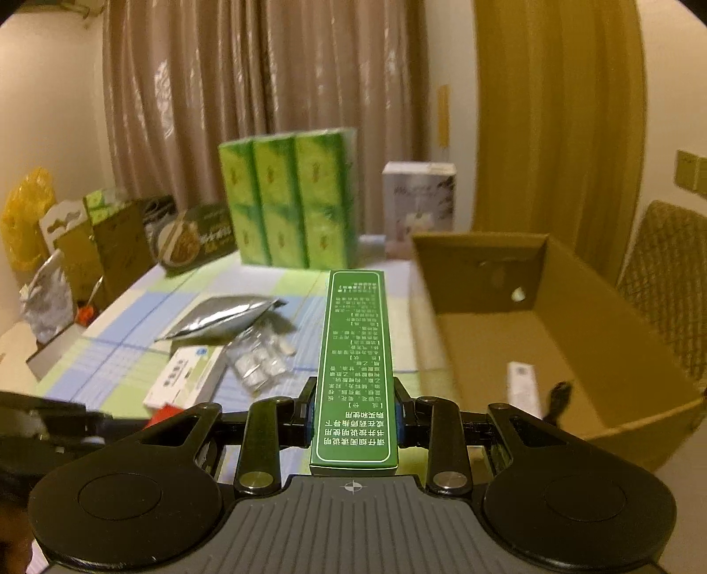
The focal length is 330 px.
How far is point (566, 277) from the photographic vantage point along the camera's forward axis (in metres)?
0.37

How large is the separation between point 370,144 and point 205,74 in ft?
3.00

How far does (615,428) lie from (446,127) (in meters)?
1.03

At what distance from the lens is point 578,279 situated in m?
0.34

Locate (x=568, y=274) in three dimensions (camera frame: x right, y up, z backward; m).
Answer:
(0.282, 0.041, -0.366)

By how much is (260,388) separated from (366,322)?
0.941 feet

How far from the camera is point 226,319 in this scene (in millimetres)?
424

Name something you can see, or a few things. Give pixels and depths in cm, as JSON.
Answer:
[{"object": "long green box", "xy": [356, 367], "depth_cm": 11.8}, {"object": "open cardboard box", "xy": [575, 318], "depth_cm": 35.3}]

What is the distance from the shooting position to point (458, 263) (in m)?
0.44

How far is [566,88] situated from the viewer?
523 mm

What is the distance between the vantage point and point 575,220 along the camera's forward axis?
0.69 meters

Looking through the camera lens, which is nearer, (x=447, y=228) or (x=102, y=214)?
(x=447, y=228)

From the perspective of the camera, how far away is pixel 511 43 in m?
0.49

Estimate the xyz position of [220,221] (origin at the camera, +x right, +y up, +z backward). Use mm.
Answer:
(-301, 192, -701)

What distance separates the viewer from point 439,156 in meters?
1.12

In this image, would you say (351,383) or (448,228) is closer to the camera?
(351,383)

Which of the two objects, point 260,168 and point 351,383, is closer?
point 351,383

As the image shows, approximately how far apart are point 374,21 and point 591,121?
1079 mm
